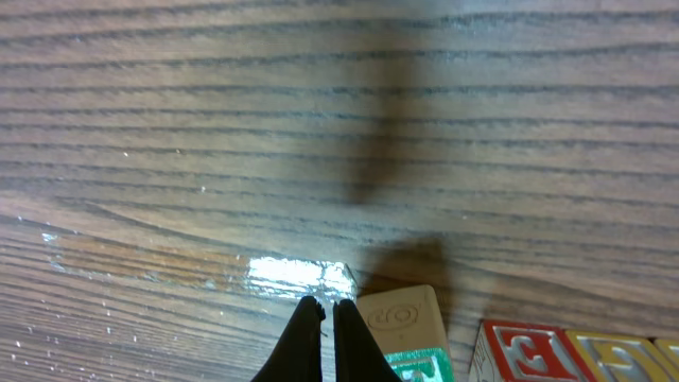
between the surface at column 473, row 17 and the surface at column 325, row 272 which is further from camera

the surface at column 325, row 272

depth from camera for the surface at column 518, row 274
[meters]

around 0.123 metres

In this picture, how far from the camera is the surface at column 387, row 272 in meters?

around 0.129 metres

